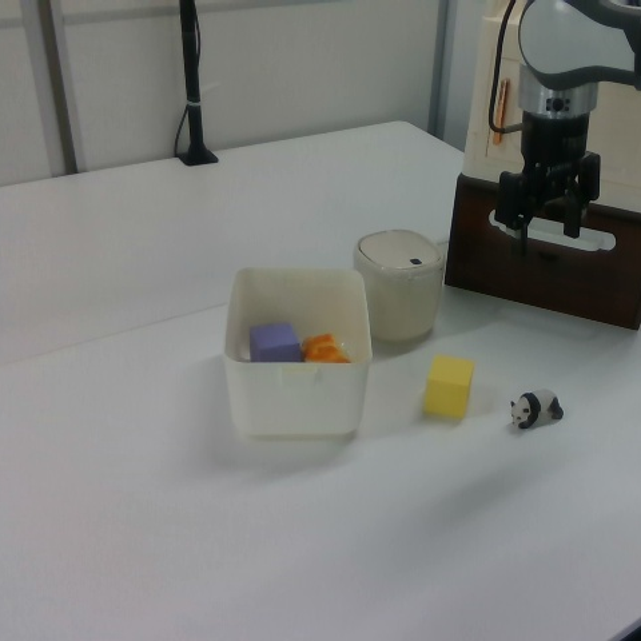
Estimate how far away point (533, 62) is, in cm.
75.0
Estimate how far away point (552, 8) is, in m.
0.72
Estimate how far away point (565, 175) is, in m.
0.95
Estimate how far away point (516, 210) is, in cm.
92.2
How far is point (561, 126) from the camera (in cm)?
88.6
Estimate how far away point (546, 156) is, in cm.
90.5
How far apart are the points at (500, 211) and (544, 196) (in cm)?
5.3
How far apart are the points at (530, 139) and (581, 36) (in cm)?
20.6
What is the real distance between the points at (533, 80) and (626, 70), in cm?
18.9
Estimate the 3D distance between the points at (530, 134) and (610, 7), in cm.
22.2
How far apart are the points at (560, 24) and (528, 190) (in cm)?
25.5
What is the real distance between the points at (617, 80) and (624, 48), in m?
0.03
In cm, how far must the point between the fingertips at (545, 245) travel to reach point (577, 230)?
4.6
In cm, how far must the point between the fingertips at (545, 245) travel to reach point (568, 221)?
4.8
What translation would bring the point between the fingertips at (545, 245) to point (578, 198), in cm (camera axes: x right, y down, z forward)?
3.6, -5.4, -2.4
